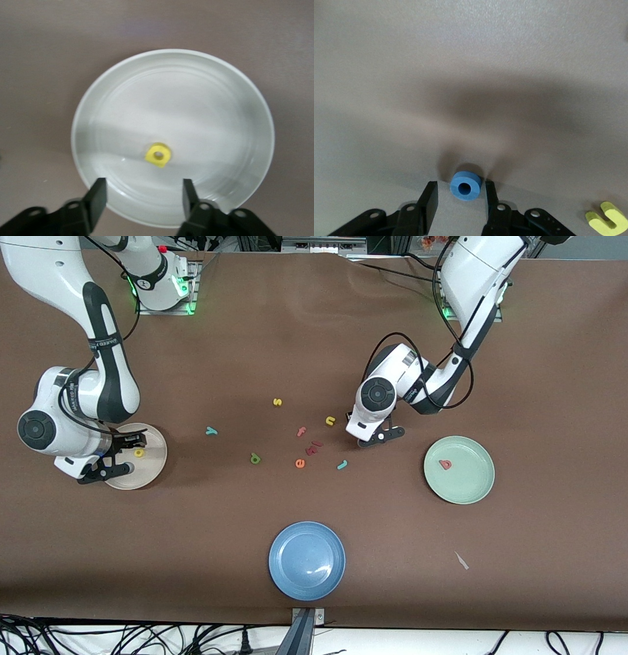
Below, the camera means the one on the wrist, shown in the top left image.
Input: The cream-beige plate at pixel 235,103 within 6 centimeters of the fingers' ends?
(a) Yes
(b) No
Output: (b) No
